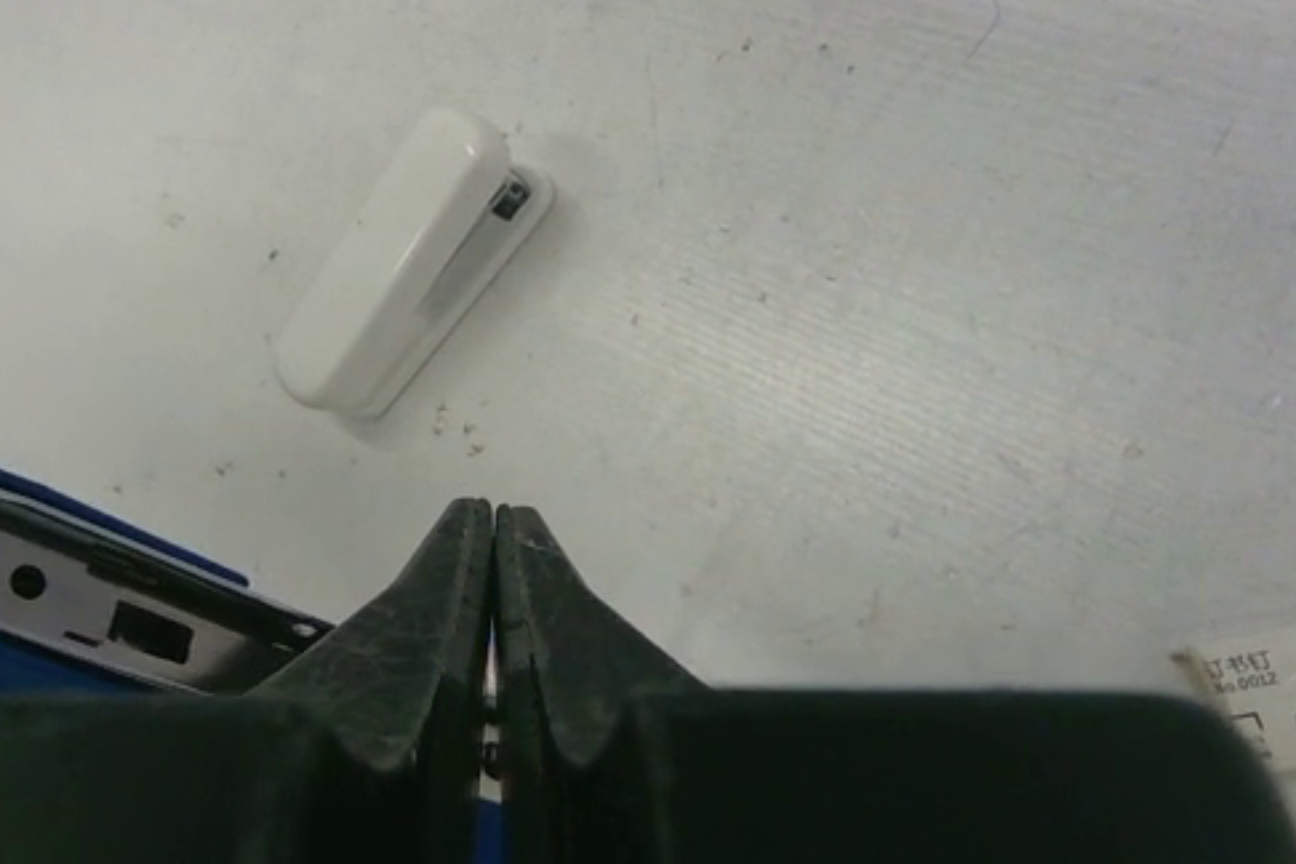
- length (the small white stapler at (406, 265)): 0.102 metres
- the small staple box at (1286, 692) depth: 0.229 metres
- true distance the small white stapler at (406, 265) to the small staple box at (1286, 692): 0.242 metres
